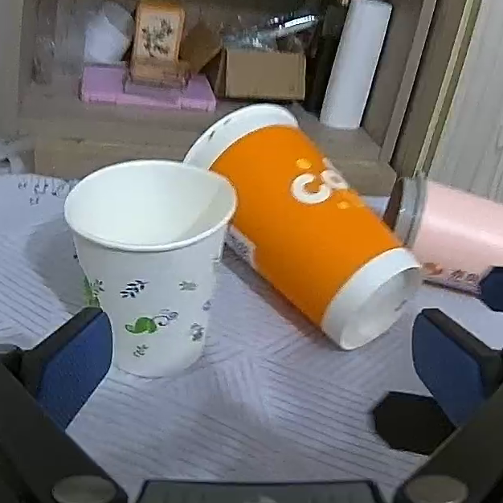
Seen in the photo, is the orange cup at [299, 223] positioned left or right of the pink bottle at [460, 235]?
left
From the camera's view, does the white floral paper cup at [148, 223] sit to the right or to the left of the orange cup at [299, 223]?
left
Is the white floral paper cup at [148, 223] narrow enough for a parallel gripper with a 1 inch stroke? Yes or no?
no
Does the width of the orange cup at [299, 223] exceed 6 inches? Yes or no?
no
